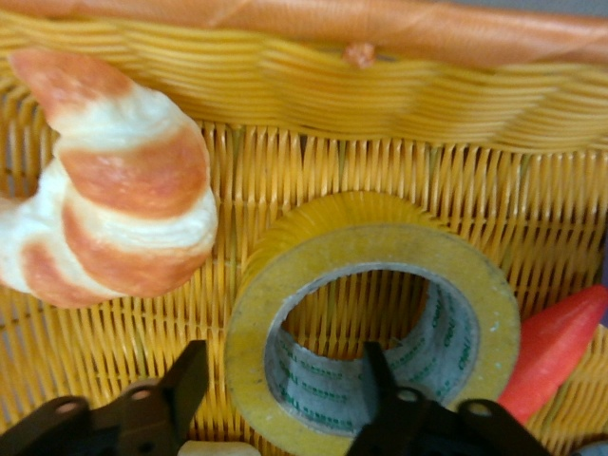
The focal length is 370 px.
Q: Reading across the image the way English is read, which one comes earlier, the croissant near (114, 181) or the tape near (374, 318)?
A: the croissant
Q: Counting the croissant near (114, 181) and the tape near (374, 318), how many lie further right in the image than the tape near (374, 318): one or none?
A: none
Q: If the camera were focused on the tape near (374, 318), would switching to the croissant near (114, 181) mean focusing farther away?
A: no
